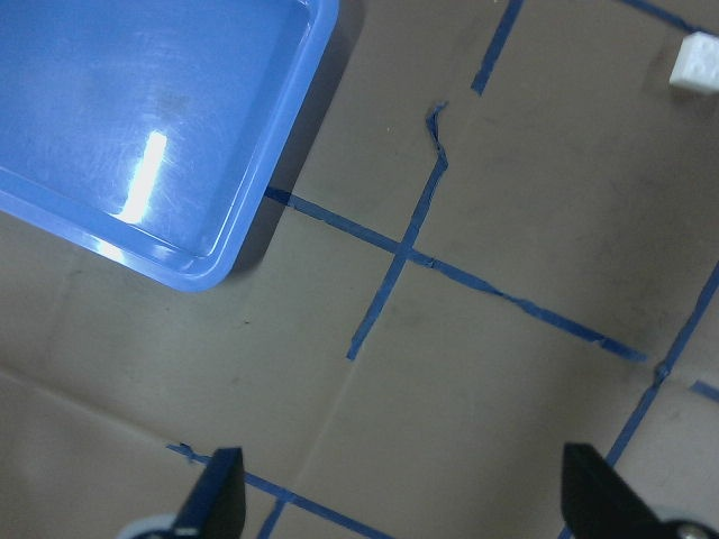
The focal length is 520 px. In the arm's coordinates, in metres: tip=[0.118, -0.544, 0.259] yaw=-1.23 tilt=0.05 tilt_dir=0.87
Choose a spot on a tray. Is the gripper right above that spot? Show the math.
Tray: pixel (169, 167)
Going straight down, the gripper lands at: (385, 318)
Offset right in the picture: about -0.168 m
Offset up in the picture: about 0.123 m
Picture right, in the arm's axes = (cos(yaw), sin(yaw)) = (cos(-1.23), sin(-1.23)) = (0.334, -0.942)
Picture up, in the arm's axes = (-sin(yaw), cos(yaw)) = (0.942, 0.334)
Move = offset right * picture right + offset up * picture up = -0.168 * (0.334, -0.942) + 0.123 * (0.942, 0.334) = (0.060, 0.199) m
Target = tip + move = (0.118, -0.544) + (0.060, 0.199) = (0.178, -0.345) m
Length of the move = sqrt(0.060^2 + 0.199^2) = 0.208 m
Lined up (within 0.02 m)? 0.208 >= 0.02, so no
